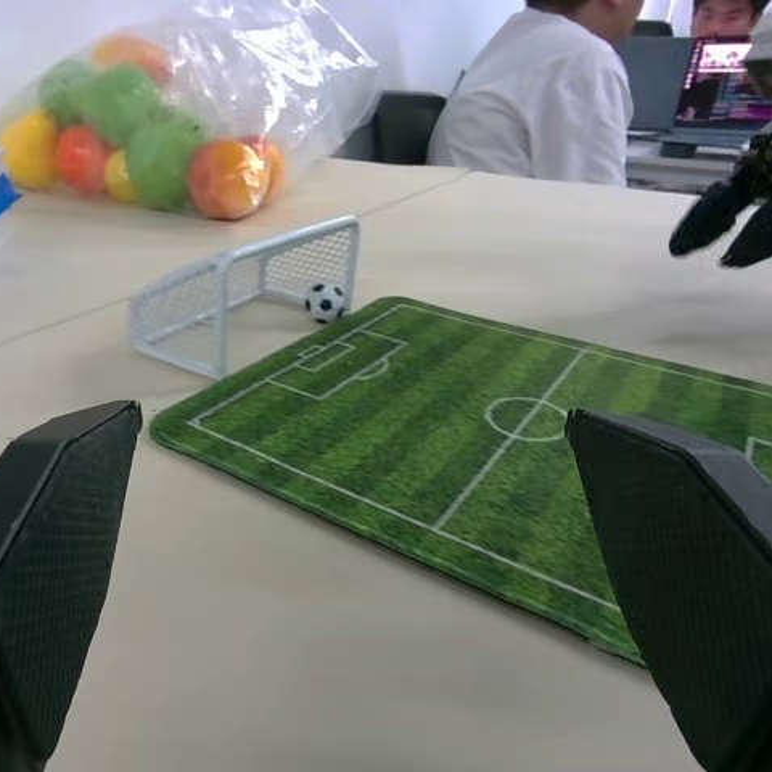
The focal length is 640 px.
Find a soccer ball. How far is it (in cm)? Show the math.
Pixel: (327, 298)
Opposite edges: (324, 283), (324, 324)
Size in the image = 324 - 283 = 41 px
Physical size ≈ 2.1 cm
Depth = focal length × physical size / size in the image = 640 × 2.1 / 41 = 32.8 cm
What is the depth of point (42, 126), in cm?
59.2
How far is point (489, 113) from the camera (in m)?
1.23
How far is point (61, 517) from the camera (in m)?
0.07
